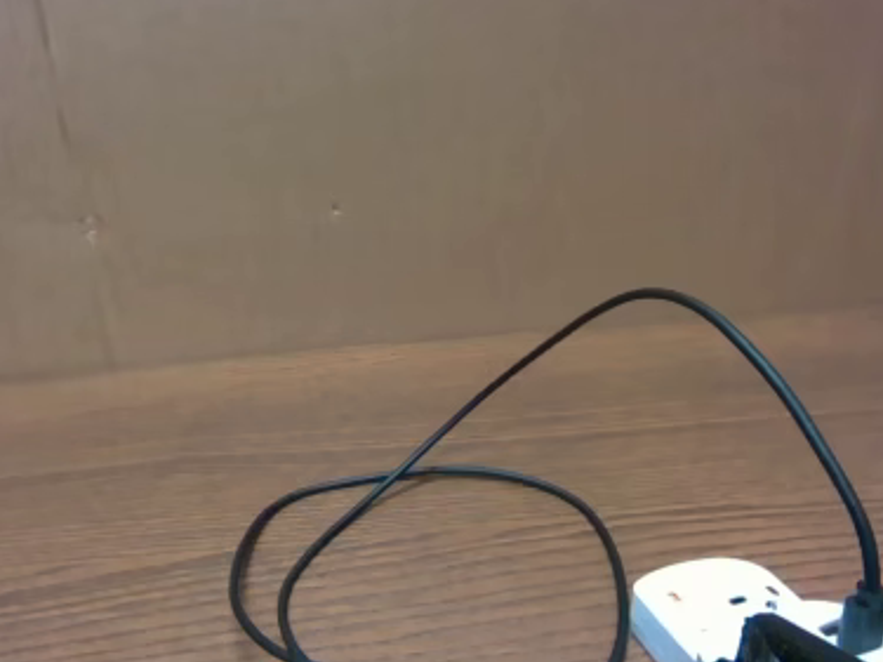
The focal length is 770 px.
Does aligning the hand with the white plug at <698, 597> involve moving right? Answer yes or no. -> Yes
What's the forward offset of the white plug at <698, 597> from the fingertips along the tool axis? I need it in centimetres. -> Approx. 17.9 centimeters
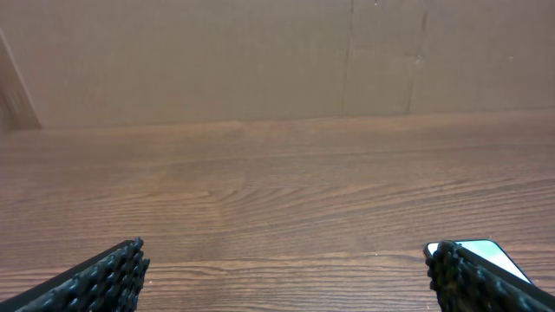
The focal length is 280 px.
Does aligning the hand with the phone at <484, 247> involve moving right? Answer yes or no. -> Yes
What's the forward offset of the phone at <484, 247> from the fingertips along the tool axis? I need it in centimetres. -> Approx. 15.1 centimeters
